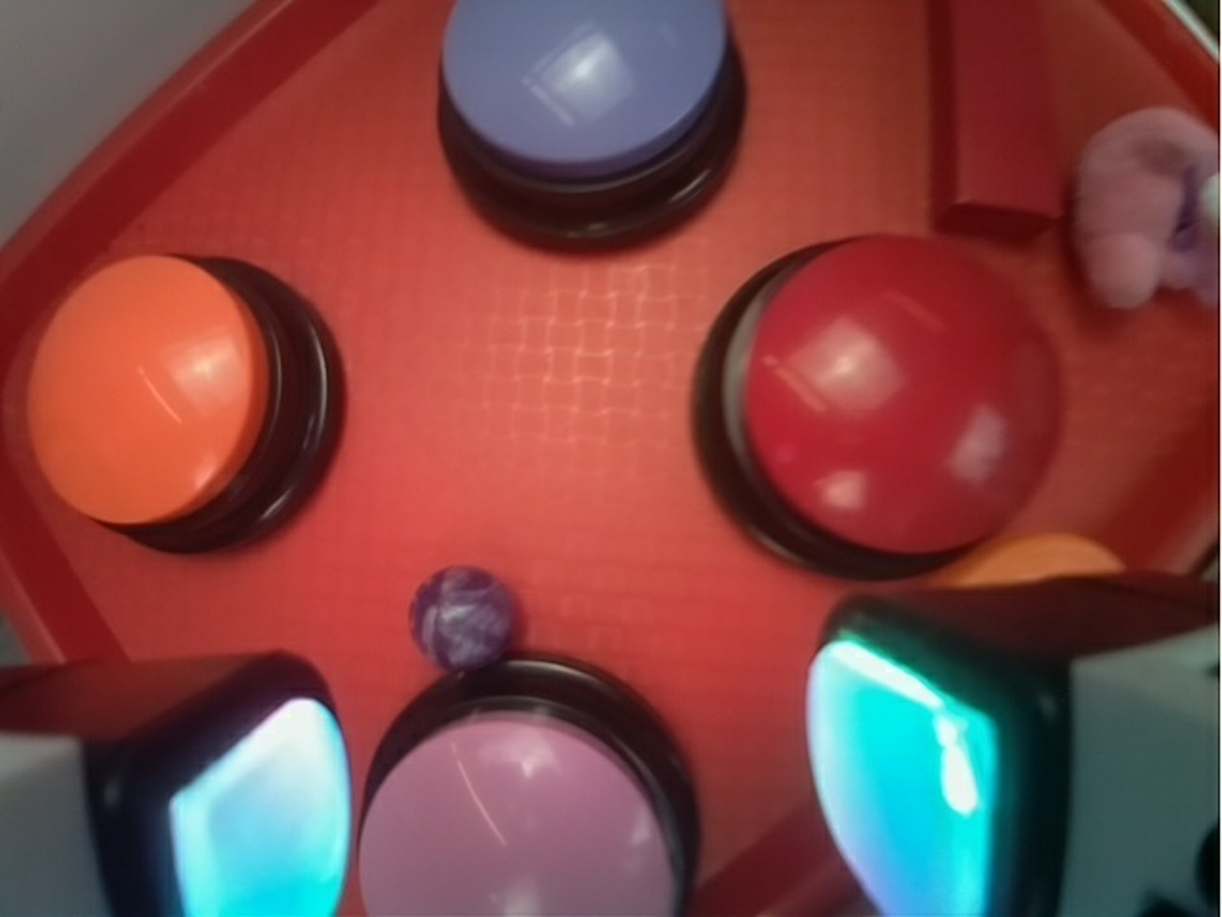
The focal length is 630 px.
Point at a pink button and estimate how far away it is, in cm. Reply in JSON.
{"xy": [518, 824], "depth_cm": 13.2}
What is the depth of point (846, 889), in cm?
13.9
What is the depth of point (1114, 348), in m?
0.158
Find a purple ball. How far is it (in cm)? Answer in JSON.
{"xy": [461, 616], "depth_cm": 14.5}
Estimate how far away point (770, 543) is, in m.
0.150
